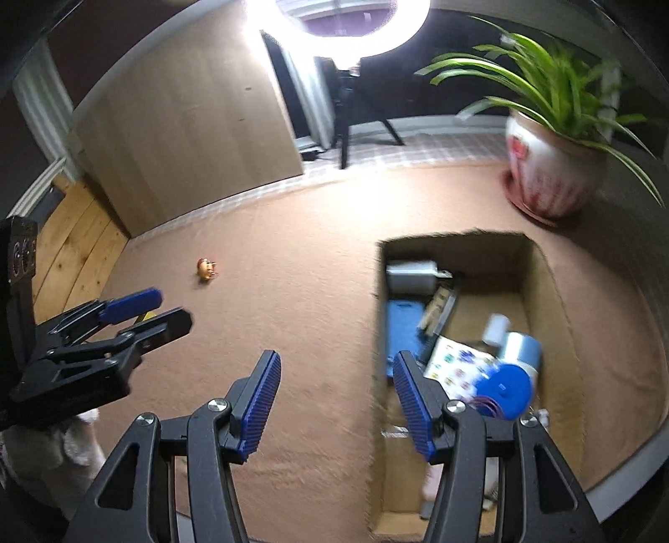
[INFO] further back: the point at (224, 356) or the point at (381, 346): The point at (224, 356).
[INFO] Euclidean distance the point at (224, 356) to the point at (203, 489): 26.6cm.
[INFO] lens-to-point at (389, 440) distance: 19.1cm.
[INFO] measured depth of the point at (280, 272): 33.9cm.
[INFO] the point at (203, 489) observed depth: 4.1cm.
